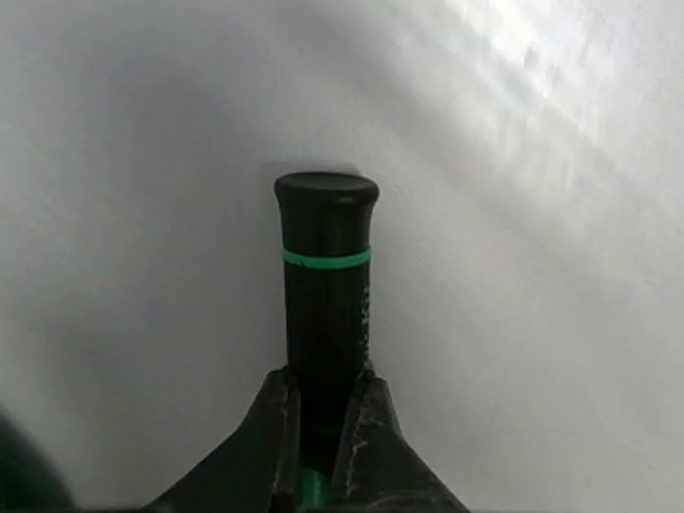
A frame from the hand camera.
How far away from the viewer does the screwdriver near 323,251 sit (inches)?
4.9 inches
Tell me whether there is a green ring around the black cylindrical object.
Yes, there is.
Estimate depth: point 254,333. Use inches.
5.7 inches
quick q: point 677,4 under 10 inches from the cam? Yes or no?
yes
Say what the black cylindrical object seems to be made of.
It seems to be made of smooth plastic.
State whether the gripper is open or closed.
Closed around an object.
